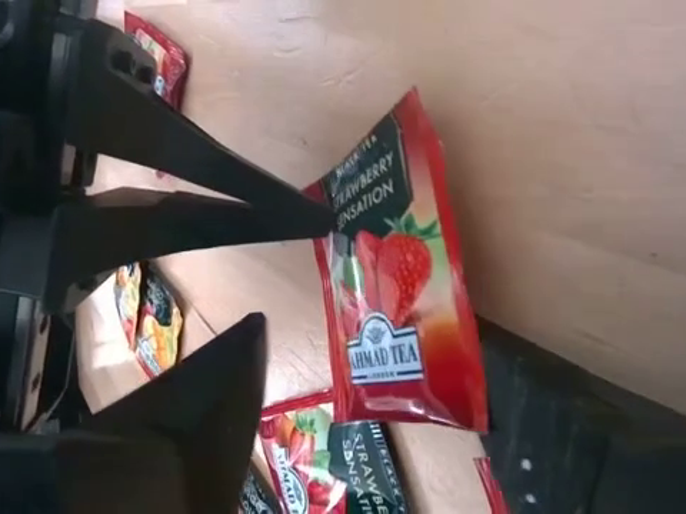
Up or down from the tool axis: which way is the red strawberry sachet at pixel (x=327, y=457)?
Move down.

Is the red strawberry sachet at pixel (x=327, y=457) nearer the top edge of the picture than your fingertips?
No.

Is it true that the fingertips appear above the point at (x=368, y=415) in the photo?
Yes.

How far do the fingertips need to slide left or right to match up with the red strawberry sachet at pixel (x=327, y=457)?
Maybe 1.1 cm to the left.

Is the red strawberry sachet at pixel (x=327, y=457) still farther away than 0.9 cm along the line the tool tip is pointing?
yes

